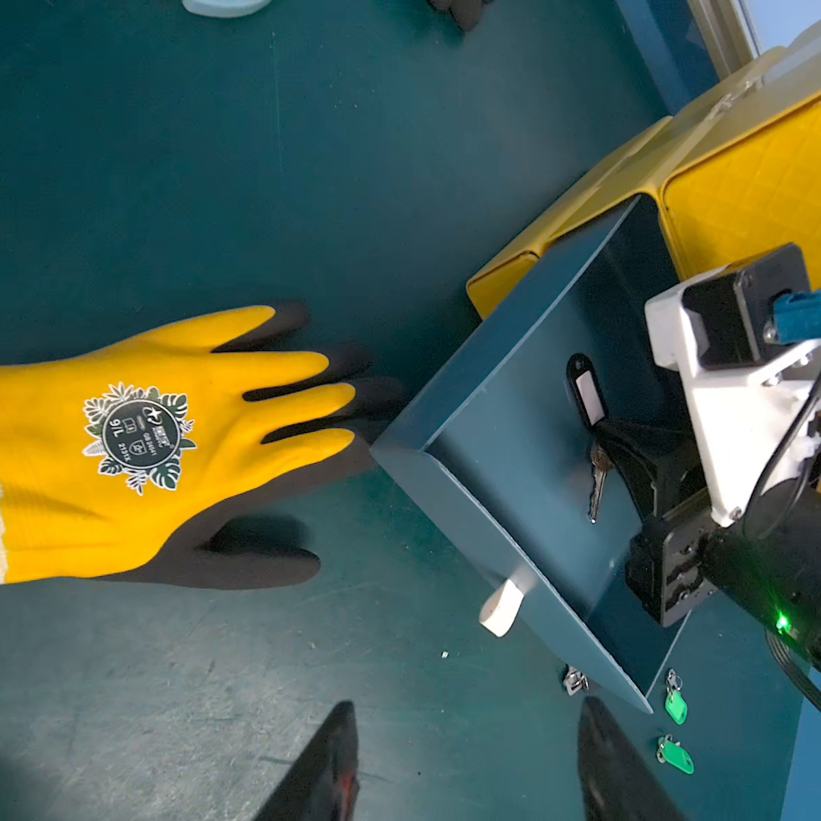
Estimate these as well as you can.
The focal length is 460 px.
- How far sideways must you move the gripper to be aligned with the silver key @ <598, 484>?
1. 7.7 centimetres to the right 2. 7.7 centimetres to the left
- 1
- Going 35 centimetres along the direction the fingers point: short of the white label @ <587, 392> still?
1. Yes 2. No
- 2
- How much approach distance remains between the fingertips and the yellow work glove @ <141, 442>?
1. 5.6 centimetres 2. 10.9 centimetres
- 2
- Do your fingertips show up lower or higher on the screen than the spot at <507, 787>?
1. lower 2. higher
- 2
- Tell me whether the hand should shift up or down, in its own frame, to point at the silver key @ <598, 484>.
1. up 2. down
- 2
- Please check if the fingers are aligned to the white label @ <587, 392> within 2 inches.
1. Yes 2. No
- 2
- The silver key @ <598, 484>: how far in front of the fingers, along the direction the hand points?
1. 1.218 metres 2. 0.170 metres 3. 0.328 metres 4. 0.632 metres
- 2
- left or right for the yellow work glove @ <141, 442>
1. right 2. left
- 2
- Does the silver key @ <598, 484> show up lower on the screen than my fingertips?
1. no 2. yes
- 1
